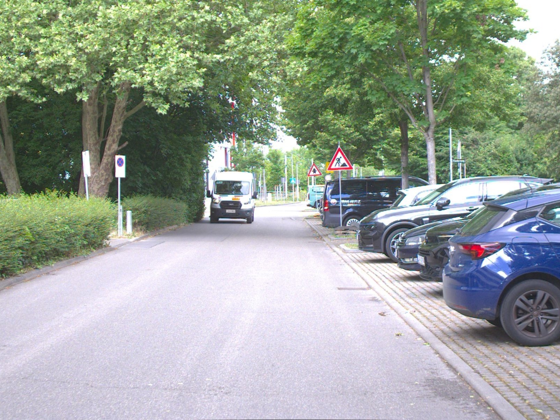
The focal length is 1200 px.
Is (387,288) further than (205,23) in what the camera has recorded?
No

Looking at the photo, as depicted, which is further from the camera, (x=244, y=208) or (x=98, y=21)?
(x=244, y=208)

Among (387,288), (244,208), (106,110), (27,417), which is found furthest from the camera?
(244,208)

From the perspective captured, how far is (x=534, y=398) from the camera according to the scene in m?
8.70

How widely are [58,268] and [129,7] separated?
671 inches

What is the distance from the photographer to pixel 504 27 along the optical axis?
28.7m

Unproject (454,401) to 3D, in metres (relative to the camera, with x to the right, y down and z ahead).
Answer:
(1.30, 1.42, 8.94)

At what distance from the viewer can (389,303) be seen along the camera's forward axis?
652 inches

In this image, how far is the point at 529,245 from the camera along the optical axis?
11.2 meters

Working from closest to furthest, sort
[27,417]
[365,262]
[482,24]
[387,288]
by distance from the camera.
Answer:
[27,417] < [387,288] < [365,262] < [482,24]

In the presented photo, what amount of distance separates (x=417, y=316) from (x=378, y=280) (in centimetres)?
573

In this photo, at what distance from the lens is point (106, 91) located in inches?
1706

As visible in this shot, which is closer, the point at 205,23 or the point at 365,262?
the point at 365,262

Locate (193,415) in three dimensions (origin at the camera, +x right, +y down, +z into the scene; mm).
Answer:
(-591, 1403, 8226)

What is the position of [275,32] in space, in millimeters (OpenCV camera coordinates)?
(-129, -5357, 36355)

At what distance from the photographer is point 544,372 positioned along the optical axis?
32.5 ft

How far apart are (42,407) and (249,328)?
5.08 m

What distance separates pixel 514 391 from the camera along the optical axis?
29.8 feet

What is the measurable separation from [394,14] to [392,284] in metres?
10.9

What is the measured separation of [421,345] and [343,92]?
22689 millimetres

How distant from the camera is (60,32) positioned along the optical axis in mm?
36822

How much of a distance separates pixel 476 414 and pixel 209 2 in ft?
111

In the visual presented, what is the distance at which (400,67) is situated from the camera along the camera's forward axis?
34.5 metres
